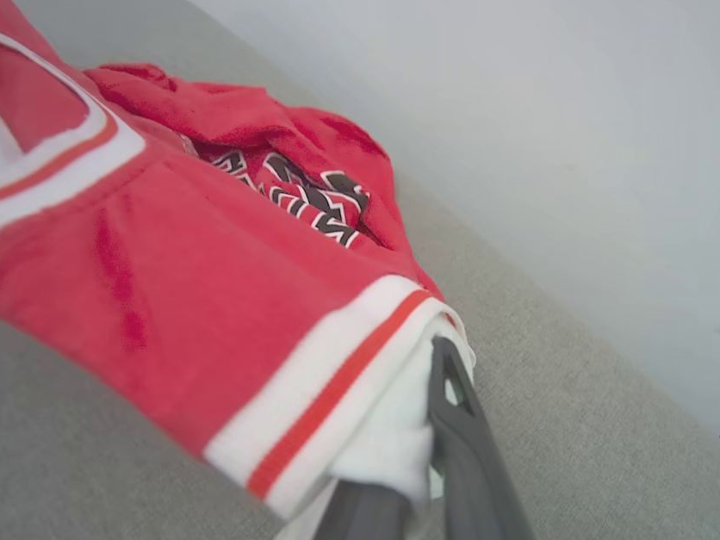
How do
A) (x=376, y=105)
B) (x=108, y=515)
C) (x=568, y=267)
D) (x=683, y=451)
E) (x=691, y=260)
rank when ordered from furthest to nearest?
(x=376, y=105), (x=568, y=267), (x=691, y=260), (x=683, y=451), (x=108, y=515)

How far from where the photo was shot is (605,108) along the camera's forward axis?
38.3cm

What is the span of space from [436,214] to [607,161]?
0.19 meters

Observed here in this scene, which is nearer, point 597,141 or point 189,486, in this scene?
point 189,486

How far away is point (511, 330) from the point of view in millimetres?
294

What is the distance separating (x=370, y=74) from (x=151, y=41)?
0.26 metres

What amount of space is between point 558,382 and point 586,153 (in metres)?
0.26

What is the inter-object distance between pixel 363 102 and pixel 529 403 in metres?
0.52

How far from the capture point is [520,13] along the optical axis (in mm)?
415

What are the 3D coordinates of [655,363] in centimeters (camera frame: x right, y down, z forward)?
(33.8, 10.5, 43.4)

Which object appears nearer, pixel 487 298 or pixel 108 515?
pixel 108 515

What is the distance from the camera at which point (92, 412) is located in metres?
0.23

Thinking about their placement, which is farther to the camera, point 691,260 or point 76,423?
point 691,260

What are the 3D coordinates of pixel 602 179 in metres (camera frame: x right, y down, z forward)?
(0.246, -0.093, 0.409)

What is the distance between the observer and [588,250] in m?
0.45

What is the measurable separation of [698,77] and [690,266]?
0.17m

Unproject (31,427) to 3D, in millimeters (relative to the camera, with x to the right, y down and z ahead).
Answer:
(-164, 79, 226)

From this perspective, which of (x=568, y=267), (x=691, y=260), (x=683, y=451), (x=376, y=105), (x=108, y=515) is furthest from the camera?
(x=376, y=105)

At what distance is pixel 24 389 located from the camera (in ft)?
0.78

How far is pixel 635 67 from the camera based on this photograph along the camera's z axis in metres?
0.35

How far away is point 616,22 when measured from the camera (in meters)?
0.35

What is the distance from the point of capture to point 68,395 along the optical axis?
237 millimetres

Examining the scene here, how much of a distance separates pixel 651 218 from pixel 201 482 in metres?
0.43
